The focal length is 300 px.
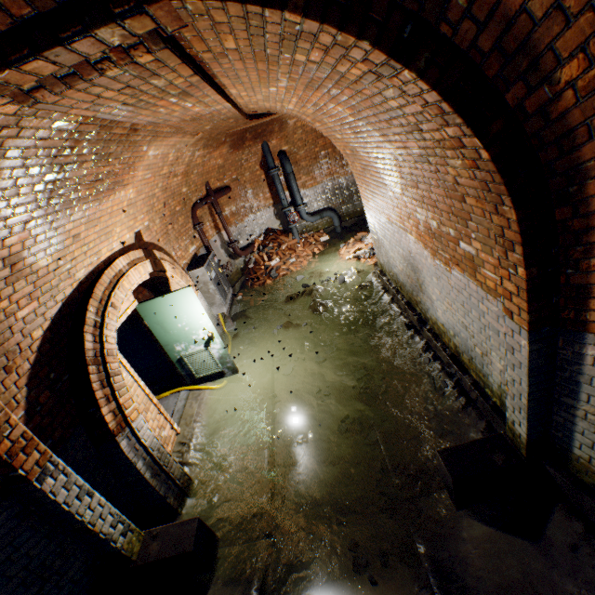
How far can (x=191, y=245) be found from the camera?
8008mm

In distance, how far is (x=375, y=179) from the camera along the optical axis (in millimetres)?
5051

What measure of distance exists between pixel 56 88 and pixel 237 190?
28.8 ft

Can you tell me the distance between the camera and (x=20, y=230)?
2.60m

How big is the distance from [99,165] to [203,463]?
4355 millimetres

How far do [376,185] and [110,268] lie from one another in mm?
4389

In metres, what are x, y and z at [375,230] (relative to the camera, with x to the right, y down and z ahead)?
(1.72, -1.50, 6.61)

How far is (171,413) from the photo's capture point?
5773 millimetres

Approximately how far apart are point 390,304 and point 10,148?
6.06 meters

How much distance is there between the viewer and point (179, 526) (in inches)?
133

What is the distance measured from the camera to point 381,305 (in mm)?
6691

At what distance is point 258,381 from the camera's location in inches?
245

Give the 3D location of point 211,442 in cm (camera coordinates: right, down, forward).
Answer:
(-145, 245, 500)

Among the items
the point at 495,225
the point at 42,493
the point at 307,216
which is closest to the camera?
the point at 495,225

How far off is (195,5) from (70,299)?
3.45m

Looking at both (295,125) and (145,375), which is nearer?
(145,375)

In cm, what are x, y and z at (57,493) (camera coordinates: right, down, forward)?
(-215, 175, 266)

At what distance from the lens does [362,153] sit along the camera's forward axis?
4742mm

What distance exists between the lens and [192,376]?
6105 mm

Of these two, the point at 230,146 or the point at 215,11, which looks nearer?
the point at 215,11

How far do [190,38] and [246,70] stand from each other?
0.96 meters

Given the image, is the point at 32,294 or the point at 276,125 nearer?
the point at 32,294

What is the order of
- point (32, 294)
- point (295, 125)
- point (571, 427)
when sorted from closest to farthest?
point (571, 427), point (32, 294), point (295, 125)
